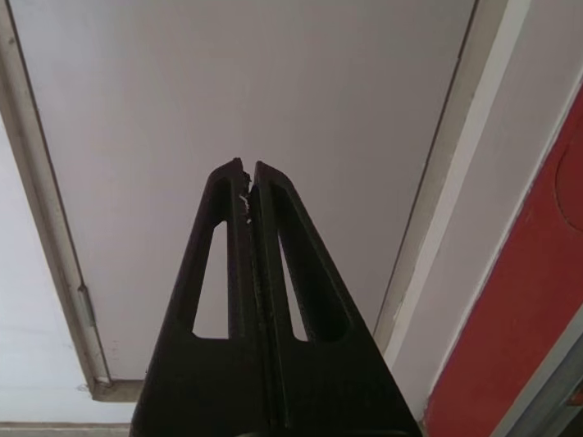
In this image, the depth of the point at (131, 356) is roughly 101 cm.
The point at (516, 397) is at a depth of 80 cm.
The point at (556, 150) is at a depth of 70 cm.
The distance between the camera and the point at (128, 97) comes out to 63 cm.
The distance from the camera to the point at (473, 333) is 91 cm.
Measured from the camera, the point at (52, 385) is 100 cm away.
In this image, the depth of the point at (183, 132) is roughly 67 cm.
